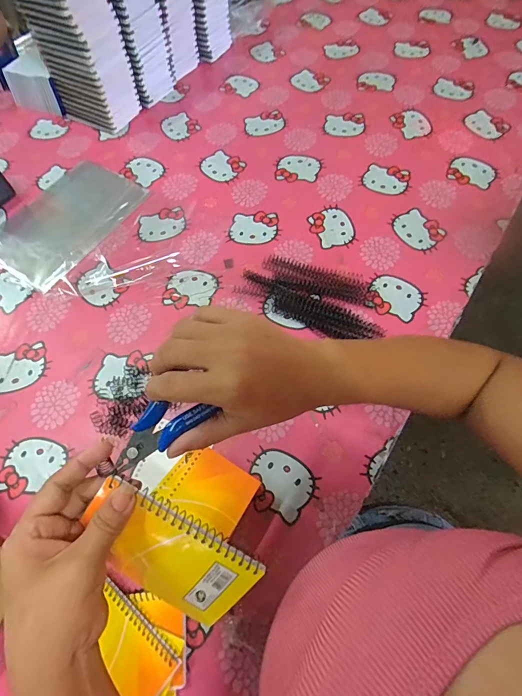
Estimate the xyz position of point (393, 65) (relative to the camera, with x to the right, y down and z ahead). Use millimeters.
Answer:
(298, -634, 830)

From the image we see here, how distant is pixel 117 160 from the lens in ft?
2.360

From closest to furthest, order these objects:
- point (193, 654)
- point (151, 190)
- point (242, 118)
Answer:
point (193, 654), point (151, 190), point (242, 118)

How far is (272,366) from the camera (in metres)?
0.247

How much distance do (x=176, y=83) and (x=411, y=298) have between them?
71.6 cm

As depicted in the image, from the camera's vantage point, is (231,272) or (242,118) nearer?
(231,272)

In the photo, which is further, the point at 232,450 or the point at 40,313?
the point at 40,313

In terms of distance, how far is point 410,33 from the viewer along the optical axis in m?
0.904

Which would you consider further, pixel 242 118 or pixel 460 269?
pixel 242 118

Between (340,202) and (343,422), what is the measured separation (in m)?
0.394

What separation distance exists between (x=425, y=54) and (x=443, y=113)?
223 millimetres

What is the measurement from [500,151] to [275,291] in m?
0.542

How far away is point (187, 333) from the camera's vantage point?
25.0cm

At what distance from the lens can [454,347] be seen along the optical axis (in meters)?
0.316

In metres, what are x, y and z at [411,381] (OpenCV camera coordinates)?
(0.126, 0.028, 0.311)

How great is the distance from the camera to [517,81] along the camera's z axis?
80.5 centimetres

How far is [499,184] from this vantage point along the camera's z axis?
66.2 cm

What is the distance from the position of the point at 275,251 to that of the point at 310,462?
1.108ft

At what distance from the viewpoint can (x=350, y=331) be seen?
518 millimetres

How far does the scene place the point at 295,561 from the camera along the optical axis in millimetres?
416

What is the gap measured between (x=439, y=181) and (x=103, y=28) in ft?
2.109

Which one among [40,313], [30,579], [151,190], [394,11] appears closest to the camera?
[30,579]

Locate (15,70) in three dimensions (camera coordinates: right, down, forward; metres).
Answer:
(-0.490, -0.554, 0.738)
